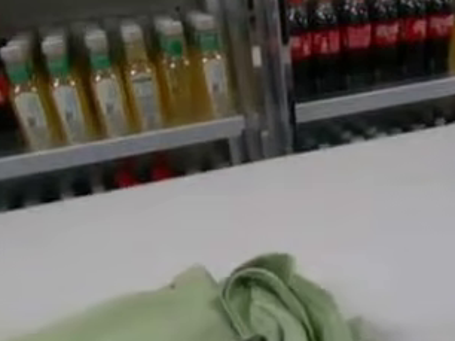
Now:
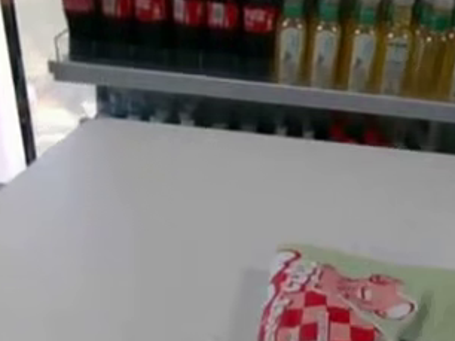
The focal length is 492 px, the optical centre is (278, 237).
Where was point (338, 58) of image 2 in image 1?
[89, 109]
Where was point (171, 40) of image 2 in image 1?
out of view
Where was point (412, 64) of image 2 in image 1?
[166, 94]
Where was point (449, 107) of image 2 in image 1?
[219, 123]
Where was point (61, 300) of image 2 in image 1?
out of view
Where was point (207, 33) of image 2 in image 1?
out of view
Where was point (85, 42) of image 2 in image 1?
out of view
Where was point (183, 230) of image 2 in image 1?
out of view
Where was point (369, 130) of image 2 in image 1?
[160, 167]
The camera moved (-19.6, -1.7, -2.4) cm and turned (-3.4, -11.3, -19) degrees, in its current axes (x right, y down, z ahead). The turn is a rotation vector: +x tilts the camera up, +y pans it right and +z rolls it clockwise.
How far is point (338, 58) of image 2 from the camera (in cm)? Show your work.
Match in image 1: (89, 109)
Lens distortion: small
Corrected for the turn = (89, 109) rotated by (3.4, 11.3, 19) degrees = (244, 46)
Disparity in x = 244 − 338 = -94 px
Pixels from centre = 244 − 278 = -34 px
Depth = (focal length × move right − pixels from centre × move ahead) ÷ disparity = (492 × (-19.6) − (-34) × (-2.4)) ÷ (-94) = (-9643.2 − 81.6) ÷ (-94) = -9724.8 ÷ (-94) = 103.5 cm
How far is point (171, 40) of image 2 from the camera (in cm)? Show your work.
Match in image 1: out of view, so can't triangulate
Estimated depth ≈ 100.2 cm
